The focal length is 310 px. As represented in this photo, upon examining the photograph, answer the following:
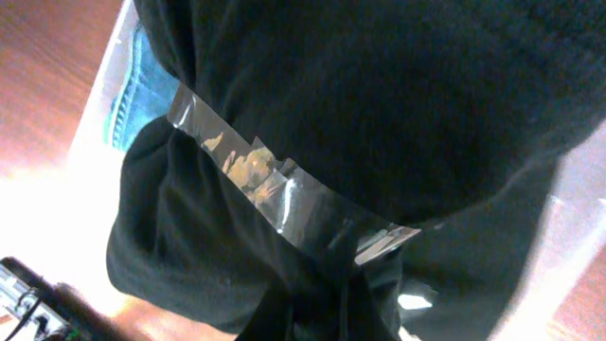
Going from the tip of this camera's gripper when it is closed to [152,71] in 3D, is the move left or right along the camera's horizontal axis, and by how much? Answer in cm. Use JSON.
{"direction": "left", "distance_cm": 12.9}

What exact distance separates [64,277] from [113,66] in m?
0.392

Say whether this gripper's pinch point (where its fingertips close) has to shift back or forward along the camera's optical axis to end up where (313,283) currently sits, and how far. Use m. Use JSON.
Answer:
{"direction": "back", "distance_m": 0.017}

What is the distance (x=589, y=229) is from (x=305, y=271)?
197 mm

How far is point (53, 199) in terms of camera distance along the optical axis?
0.482m

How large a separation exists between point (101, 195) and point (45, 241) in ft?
0.464

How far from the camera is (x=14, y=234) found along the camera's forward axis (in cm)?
50.8

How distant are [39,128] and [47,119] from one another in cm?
2.2

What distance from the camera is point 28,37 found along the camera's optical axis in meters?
0.485

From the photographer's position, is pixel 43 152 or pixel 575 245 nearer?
pixel 575 245

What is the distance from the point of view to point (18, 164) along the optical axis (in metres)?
0.500

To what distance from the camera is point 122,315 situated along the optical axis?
1.493 feet

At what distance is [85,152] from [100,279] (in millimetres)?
264

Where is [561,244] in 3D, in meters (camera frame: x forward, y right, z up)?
(0.191, 0.164, -0.047)

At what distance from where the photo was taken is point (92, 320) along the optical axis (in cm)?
47.0

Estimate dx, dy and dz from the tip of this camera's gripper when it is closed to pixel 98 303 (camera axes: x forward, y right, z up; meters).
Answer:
(0.371, -0.310, -0.171)

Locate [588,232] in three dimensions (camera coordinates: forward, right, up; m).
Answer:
(0.182, 0.173, -0.038)

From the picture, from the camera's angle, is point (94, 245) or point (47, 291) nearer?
point (94, 245)

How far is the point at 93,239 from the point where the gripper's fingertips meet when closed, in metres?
0.490

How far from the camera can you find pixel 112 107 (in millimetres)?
269

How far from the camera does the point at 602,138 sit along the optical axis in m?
0.203

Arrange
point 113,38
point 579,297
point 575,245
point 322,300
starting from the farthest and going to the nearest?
point 579,297
point 113,38
point 575,245
point 322,300

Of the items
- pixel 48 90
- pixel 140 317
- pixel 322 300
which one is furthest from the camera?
pixel 48 90

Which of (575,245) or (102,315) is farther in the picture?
(102,315)

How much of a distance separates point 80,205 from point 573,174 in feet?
1.920

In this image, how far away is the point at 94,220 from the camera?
1.513ft

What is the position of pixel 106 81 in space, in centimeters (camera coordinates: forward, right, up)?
(27.9, -17.7, 8.0)
